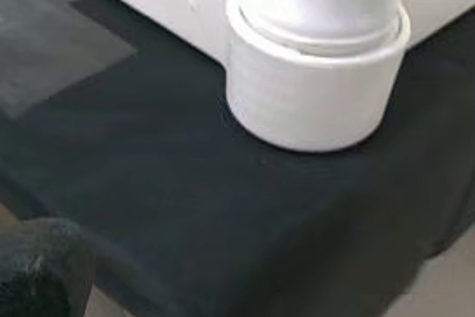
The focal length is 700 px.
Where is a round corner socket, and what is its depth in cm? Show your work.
Location: (301, 101)
Edges: (226, 73), (394, 83)
Apparent size = √((394 - 226)² + (83 - 73)²) = 168 px
Physical size ≈ 5.6 cm
Distance from the camera = focal length × physical size / apparent size = 700 × 5.6 / 168 = 23.3 cm
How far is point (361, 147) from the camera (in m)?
0.247
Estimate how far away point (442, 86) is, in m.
0.277
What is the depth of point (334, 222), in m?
0.227
